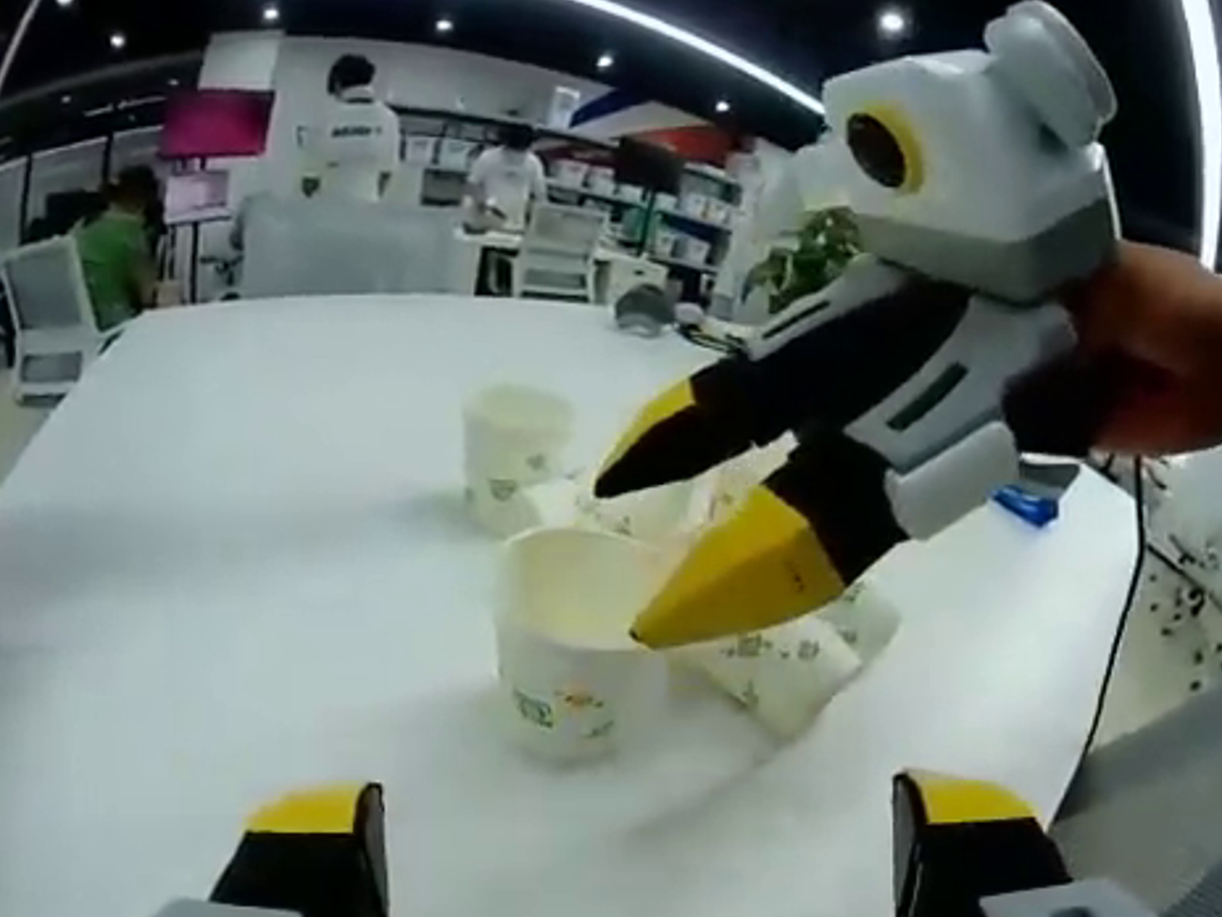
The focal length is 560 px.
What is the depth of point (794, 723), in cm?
24.7
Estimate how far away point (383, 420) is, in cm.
47.4
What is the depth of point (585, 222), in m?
2.95
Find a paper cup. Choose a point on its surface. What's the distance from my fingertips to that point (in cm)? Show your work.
Where the fingertips would meet: at (623, 740), depth ≈ 12.4 cm
Paper cup: at (583, 683), depth ≈ 18.9 cm
Ahead = object depth − fingertip depth = 18.9 − 12.4 = 6.5 cm
Right of the fingertips ≈ -1.5 cm
Down from the fingertips ≈ 0.4 cm
Straight-line distance = √(ahead² + right² + down²) = √(6.5² + (-1.5)² + 0.4²) = 6.7 cm
